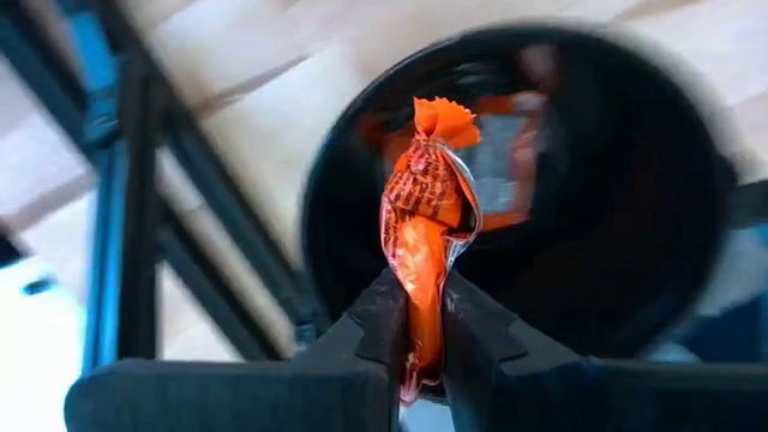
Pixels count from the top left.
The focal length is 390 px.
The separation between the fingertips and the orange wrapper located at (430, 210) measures 27 millimeters.
